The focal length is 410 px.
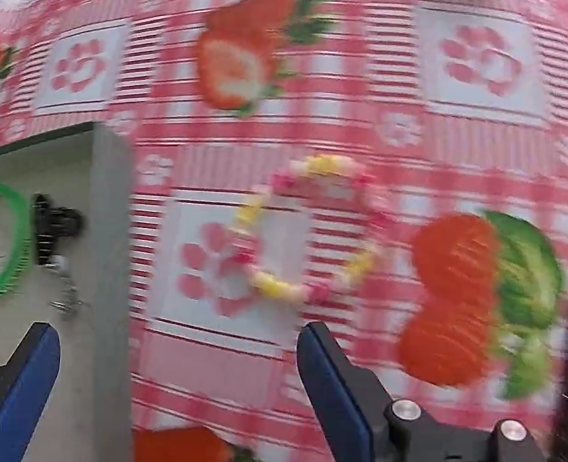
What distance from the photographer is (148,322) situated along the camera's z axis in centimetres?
19.7

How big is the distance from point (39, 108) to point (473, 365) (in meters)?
0.310

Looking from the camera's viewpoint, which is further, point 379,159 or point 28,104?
point 28,104

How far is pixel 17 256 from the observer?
20.5cm

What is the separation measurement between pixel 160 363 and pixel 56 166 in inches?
5.21

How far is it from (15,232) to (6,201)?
0.085 ft

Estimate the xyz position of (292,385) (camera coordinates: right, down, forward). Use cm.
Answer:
(0.6, 7.0, 17.9)

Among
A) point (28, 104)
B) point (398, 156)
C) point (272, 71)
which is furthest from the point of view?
point (28, 104)

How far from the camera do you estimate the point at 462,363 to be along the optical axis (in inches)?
6.55

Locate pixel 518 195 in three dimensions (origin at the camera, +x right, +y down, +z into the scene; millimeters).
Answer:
(117, -16, 175)

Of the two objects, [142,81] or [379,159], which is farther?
[142,81]

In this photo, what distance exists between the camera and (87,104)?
233mm

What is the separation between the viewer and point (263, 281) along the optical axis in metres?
0.185

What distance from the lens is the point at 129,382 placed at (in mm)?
190

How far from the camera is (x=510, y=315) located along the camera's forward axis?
0.166m

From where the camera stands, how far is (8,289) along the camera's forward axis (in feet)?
0.683

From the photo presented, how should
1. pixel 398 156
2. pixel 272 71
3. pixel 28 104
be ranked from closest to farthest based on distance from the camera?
pixel 398 156, pixel 272 71, pixel 28 104

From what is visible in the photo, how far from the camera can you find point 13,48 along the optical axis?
270 millimetres

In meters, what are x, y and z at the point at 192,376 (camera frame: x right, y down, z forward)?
(-0.042, 0.072, 0.187)

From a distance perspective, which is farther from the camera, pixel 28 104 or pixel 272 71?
pixel 28 104

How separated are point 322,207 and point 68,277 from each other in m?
0.143

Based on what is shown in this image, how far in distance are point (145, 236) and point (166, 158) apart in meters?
0.044

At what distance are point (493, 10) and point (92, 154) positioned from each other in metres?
0.254
